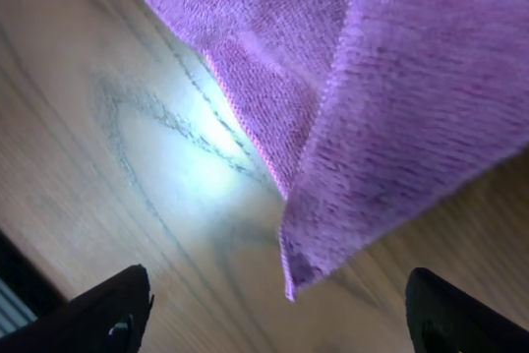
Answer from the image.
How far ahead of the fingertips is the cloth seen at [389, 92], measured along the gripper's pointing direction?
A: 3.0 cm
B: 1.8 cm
A
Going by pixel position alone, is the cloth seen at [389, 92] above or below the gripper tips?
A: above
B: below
A
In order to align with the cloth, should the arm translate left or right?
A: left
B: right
B
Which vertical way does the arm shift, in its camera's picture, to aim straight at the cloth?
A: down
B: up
B
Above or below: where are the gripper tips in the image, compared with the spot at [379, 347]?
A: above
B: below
A
